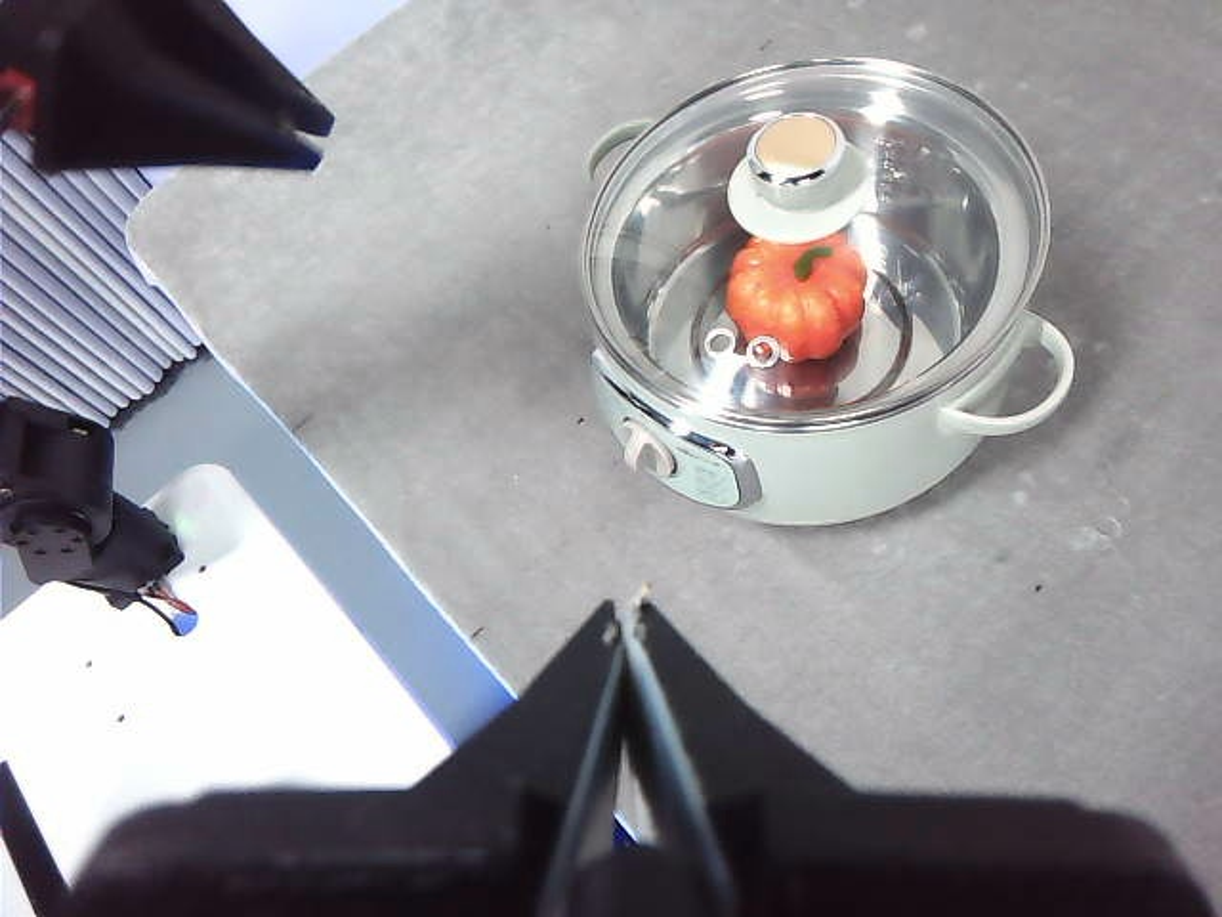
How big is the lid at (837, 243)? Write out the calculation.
Physical size ~ 23.6 cm
Edges: (585, 243), (1045, 243)
Size in the image = 1045 - 585 = 460 px
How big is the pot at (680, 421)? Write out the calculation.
Physical size ~ 26.5 cm
Edges: (784, 65), (856, 517)
Size in the image = sqrt((856 - 784)**2 + (517 - 65)**2) = 458 px
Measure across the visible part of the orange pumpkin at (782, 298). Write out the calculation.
Physical size ~ 7.6 cm
Edges: (726, 301), (861, 295)
Size in the image = sqrt((861 - 726)**2 + (301 - 295)**2) = 135 px
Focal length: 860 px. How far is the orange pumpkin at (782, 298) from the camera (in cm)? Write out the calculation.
Depth = focal length * physical size / size in the image = 860 * 7.6 / 135 = 48.4 cm
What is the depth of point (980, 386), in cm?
41.5
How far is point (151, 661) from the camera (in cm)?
56.0
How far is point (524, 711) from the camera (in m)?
0.093
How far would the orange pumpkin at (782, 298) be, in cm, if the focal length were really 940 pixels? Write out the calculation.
Depth = focal length * physical size / size in the image = 940 * 7.6 / 135 = 52.9 cm
